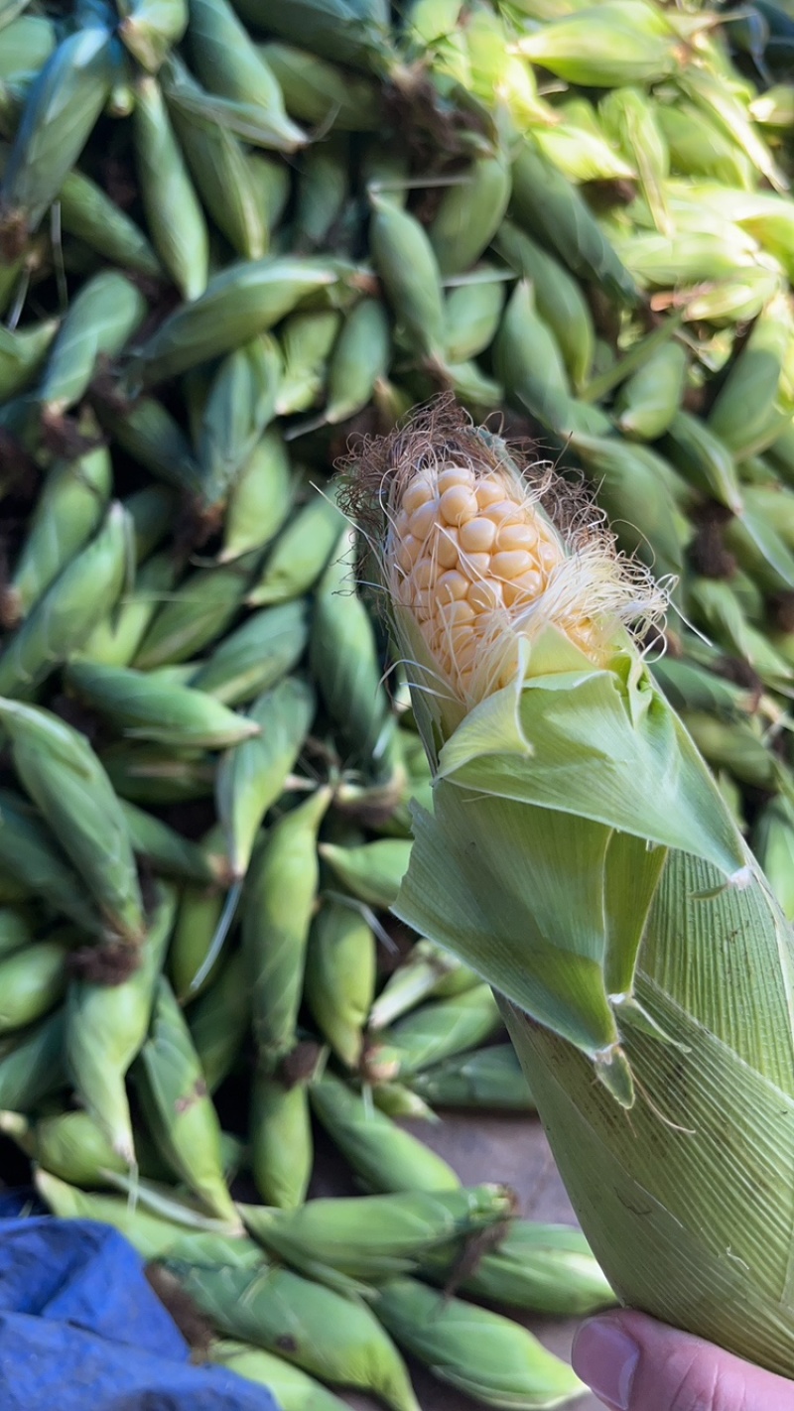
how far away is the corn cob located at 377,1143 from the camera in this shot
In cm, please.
138.9 cm.
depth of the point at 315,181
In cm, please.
150.3 cm.
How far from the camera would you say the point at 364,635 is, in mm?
1440 mm.
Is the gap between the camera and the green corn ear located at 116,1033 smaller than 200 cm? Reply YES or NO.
YES.
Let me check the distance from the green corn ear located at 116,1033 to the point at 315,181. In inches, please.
38.5 in.
